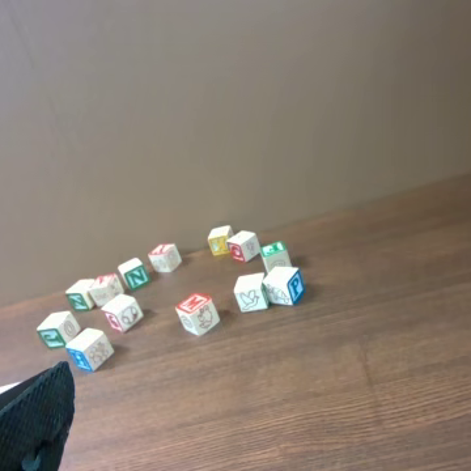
Let's figure out how wide the airplane cube located at (x=89, y=347) is. Give it in centimetres. Roughly is fine.
Approximately 4 centimeters.
Compare the depth of the white-and-green cube located at (x=275, y=253) and the airplane cube located at (x=89, y=347). Which is farther?
The white-and-green cube.
Tell me how far it is between the green-lettered cube located at (x=56, y=329) and the white-and-green cube located at (x=275, y=253). Give it in centimetres. Roughly is fine.
Approximately 27 centimeters.
